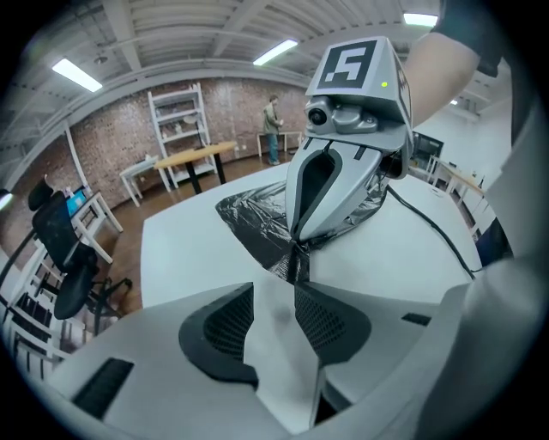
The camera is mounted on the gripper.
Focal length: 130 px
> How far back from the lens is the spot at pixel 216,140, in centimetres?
approximately 300.9 cm
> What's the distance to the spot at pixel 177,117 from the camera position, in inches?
approximately 74.2 in
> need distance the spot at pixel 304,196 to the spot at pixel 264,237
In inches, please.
approximately 3.2 in
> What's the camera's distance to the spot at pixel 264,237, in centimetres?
approximately 18.3 cm
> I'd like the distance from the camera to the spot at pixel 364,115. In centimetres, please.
approximately 8.3 cm
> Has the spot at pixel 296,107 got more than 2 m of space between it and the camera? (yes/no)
yes
